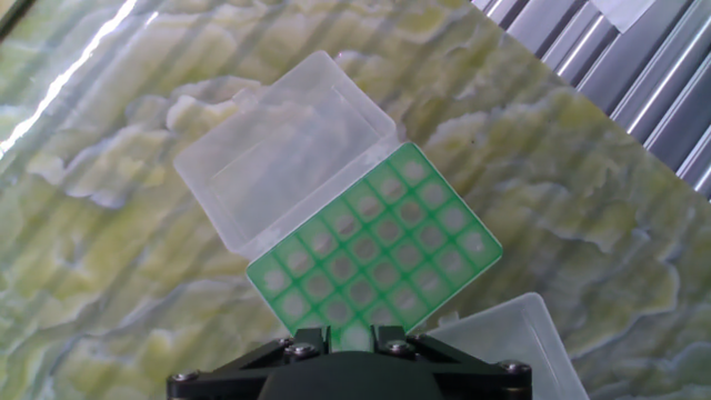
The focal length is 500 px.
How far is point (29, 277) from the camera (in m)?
0.40
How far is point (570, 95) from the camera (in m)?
0.43
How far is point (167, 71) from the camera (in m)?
0.41
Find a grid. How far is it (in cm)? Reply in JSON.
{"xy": [396, 245], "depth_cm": 28.5}
